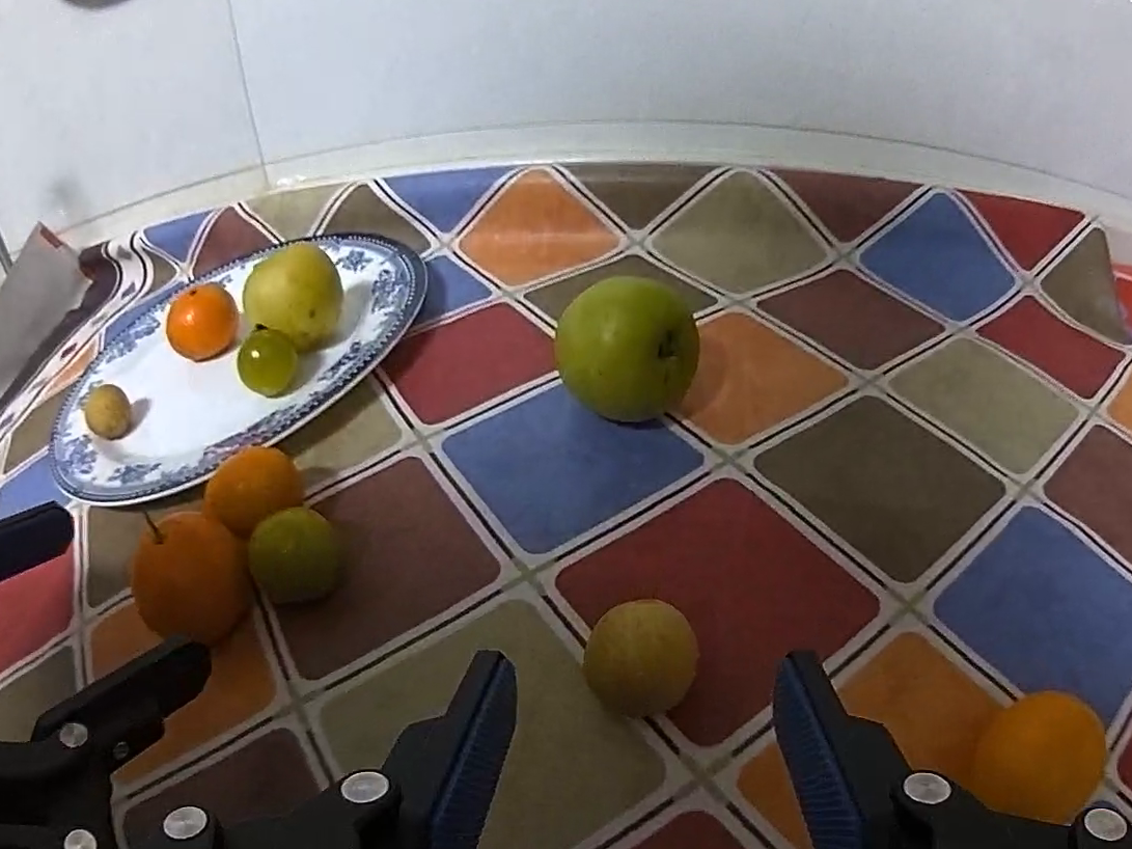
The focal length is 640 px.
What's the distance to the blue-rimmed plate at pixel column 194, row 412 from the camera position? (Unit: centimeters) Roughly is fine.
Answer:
24 centimeters.
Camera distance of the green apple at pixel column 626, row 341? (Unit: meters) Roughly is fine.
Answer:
Its depth is about 0.20 meters.
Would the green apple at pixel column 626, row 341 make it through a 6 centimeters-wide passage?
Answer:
yes
